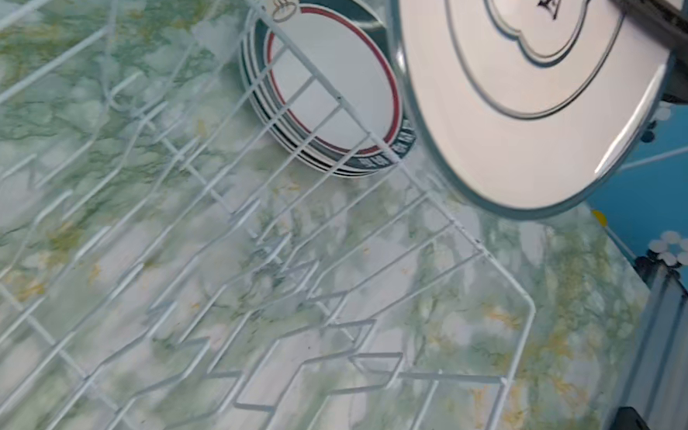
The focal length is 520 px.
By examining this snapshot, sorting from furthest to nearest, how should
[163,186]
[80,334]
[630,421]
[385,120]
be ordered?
[630,421] > [385,120] > [163,186] > [80,334]

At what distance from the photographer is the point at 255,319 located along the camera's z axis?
0.380 meters

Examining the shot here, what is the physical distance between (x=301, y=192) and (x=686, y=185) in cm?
47.7

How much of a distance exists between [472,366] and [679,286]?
38.2 centimetres

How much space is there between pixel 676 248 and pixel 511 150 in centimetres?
60.9

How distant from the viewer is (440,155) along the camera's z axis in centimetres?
18.8

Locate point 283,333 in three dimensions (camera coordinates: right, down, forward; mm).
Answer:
(-48, 81, 391)

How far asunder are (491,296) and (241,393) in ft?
0.908

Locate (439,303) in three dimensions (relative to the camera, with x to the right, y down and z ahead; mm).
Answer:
(76, 72, 498)

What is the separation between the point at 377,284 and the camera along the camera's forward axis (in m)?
0.462

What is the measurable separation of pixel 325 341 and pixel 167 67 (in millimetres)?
239

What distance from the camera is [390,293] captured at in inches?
18.36

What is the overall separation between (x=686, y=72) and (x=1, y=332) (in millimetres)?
378

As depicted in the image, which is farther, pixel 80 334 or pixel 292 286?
pixel 292 286

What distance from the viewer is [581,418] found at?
0.559 metres

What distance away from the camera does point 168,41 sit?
16.15 inches

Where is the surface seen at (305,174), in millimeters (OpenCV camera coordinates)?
(-36, -33, 454)

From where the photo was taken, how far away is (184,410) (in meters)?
0.327

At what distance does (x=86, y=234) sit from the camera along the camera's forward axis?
12.59 inches

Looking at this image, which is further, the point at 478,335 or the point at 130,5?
the point at 478,335

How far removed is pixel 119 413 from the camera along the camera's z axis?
29.8 cm

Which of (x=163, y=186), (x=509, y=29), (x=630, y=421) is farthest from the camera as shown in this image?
(x=630, y=421)
